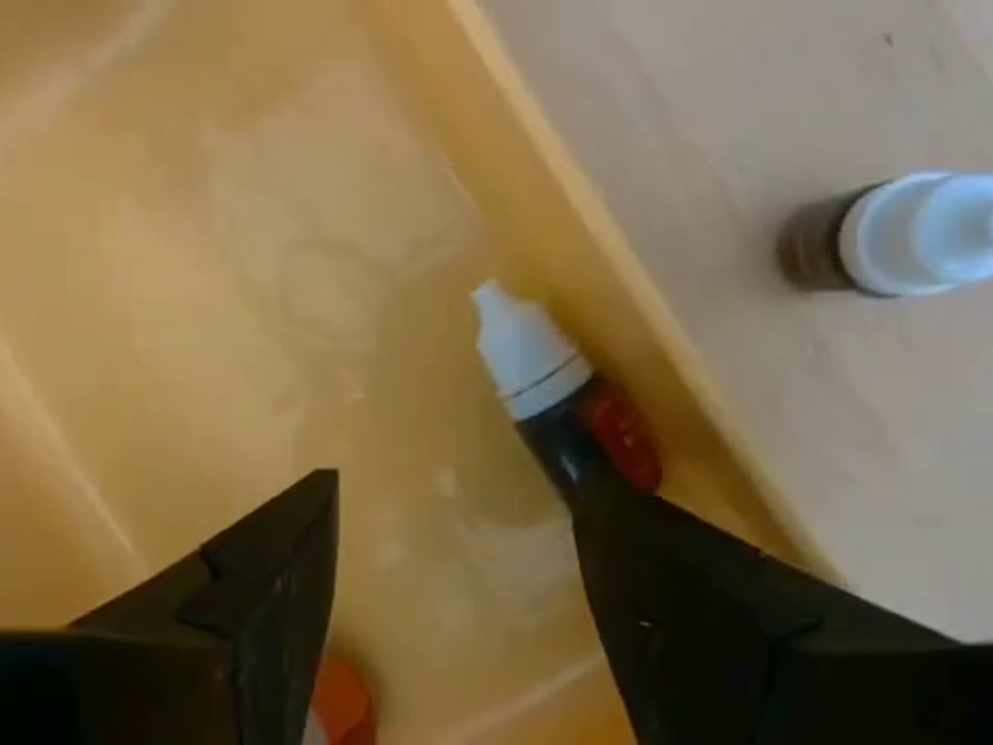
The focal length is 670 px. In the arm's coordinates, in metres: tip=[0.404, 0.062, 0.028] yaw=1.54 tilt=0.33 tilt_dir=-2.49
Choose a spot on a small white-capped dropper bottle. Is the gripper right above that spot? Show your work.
Small white-capped dropper bottle: at (540, 404)
Where the gripper would land: (482, 462)
Gap right in the picture: about 0.012 m
Gap up in the picture: about 0.014 m
Picture right, in the arm's axes = (cos(yaw), sin(yaw)) = (cos(1.54), sin(1.54)) = (0.031, 1.000)
Picture up, in the arm's axes = (-sin(yaw), cos(yaw)) = (-1.000, 0.031)
Move = gap right * picture right + gap up * picture up = 0.012 * (0.031, 1.000) + 0.014 * (-1.000, 0.031) = (-0.014, 0.012) m
Goal = tip + move = (0.404, 0.062) + (-0.014, 0.012) = (0.390, 0.074) m
Length of the move = sqrt((-0.014)^2 + 0.012^2) = 0.018 m
Lined up (within 0.02 m)? 0.018 < 0.02, so yes
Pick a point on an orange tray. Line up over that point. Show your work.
Orange tray: at (89, 311)
Where the gripper would land: (482, 462)
Gap right in the picture: about -0.087 m
Gap up in the picture: about 0.031 m
Picture right, in the arm's axes = (cos(yaw), sin(yaw)) = (cos(1.54), sin(1.54)) = (0.031, 1.000)
Picture up, in the arm's axes = (-sin(yaw), cos(yaw)) = (-1.000, 0.031)
Move = gap right * picture right + gap up * picture up = -0.087 * (0.031, 1.000) + 0.031 * (-1.000, 0.031) = (-0.034, -0.086) m
Goal = tip + move = (0.404, 0.062) + (-0.034, -0.086) = (0.370, -0.024) m
Length of the move = sqrt((-0.034)^2 + (-0.086)^2) = 0.092 m
Lined up to begin with (within 0.02 m)? 0.092 >= 0.02, so no
